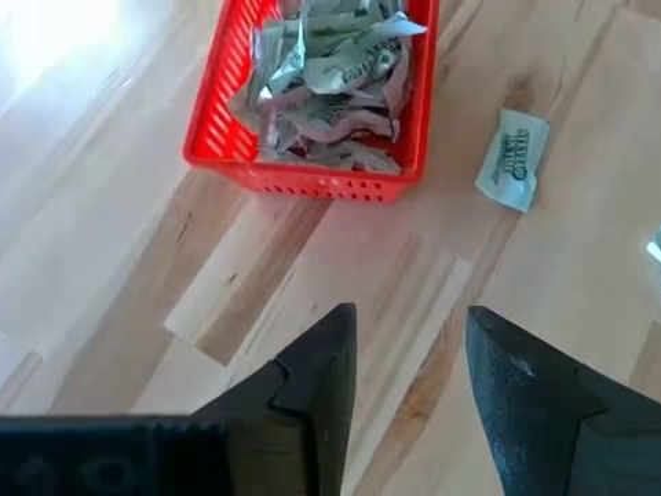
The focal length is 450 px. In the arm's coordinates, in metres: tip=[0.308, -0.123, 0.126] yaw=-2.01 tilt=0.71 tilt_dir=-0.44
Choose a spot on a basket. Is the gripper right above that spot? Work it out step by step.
Basket: at (311, 104)
Where the gripper would land: (396, 377)
Gap right in the image ≈ -0.047 m
Gap up in the image ≈ 0.143 m
Image right, in the arm's axes = (cos(yaw), sin(yaw)) = (cos(-2.01), sin(-2.01)) = (-0.425, -0.905)
Image up, in the arm's axes = (-sin(yaw), cos(yaw)) = (0.905, -0.425)
Move = gap right × image right + gap up × image up = -0.047 × (-0.425, -0.905) + 0.143 × (0.905, -0.425) = (0.149, -0.018) m
New position = tip + move = (0.308, -0.123) + (0.149, -0.018) = (0.457, -0.141) m
Length of the move = √(0.149² + (-0.018)²) = 0.150 m
Lined up (within 0.02 m)? 0.150 ≥ 0.02, so no
